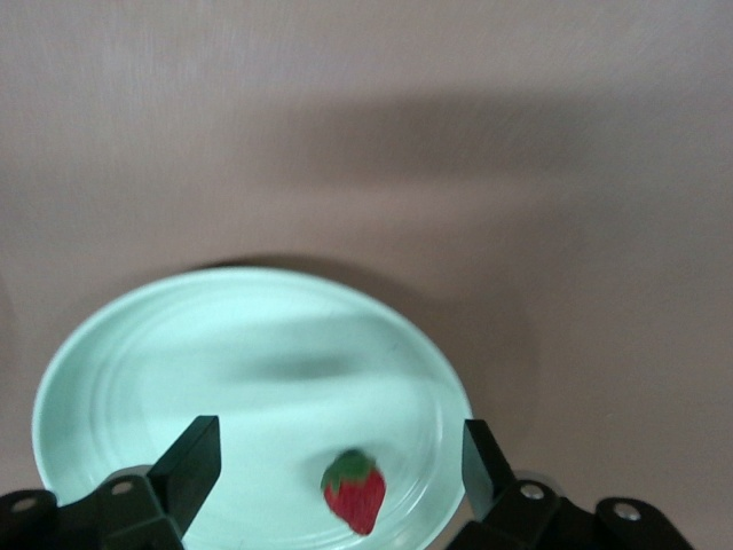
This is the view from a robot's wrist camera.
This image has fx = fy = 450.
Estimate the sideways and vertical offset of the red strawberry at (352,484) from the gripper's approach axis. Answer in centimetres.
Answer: Right by 0.1 cm and down by 4.7 cm
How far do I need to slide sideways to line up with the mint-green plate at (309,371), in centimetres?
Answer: Left by 1.9 cm
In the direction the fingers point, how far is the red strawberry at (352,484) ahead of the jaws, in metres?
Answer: 0.057 m
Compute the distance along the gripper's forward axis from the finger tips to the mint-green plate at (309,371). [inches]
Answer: 1.9 in
